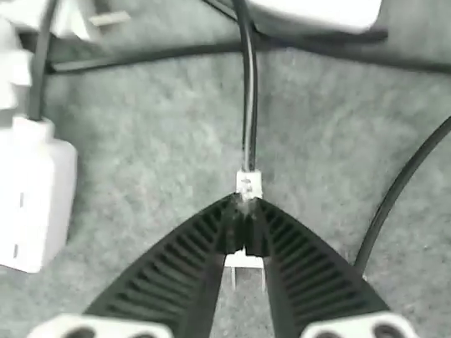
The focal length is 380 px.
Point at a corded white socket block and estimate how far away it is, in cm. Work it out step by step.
Pixel: (38, 162)
Edges: (38, 122), (38, 271)
Size in the image = 271 − 122 = 149 px
Physical size ≈ 5.6 cm
Depth = focal length × physical size / size in the image = 380 × 5.6 / 149 = 14.3 cm
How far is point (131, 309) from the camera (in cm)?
8.1
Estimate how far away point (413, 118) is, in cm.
15.4
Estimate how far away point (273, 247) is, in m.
0.11
